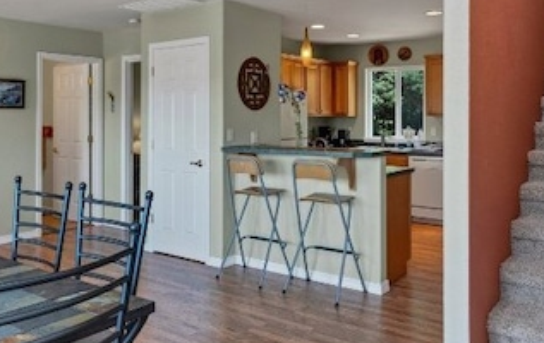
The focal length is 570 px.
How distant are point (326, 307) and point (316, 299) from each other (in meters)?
0.19

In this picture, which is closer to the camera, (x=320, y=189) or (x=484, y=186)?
(x=484, y=186)

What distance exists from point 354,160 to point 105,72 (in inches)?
143

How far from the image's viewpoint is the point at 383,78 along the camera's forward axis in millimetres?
8466

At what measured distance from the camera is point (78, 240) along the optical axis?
2.50m

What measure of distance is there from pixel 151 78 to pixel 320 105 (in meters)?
3.47

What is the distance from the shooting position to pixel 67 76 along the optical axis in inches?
273

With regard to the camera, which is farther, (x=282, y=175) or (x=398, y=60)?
(x=398, y=60)

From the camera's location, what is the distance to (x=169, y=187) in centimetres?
537

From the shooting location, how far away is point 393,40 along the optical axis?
25.8ft

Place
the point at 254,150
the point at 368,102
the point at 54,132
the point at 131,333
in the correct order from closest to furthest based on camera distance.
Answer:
the point at 131,333 < the point at 254,150 < the point at 54,132 < the point at 368,102

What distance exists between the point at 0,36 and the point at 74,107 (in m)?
1.43

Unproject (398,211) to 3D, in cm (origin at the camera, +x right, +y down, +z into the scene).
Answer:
(100, 31, 467)

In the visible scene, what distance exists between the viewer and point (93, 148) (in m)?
6.69

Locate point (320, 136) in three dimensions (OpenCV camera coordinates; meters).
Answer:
(0.71, -0.55, 8.63)

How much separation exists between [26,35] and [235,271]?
3.40 meters

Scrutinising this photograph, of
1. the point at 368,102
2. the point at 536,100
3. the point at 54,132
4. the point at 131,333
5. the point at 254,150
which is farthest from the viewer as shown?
the point at 368,102

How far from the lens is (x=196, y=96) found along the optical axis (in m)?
5.06

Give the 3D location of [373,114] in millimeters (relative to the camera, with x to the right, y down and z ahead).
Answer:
(1513, -882, 8640)

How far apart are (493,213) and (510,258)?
41cm

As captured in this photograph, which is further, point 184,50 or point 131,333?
point 184,50

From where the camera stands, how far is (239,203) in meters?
4.98

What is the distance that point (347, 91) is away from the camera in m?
8.41
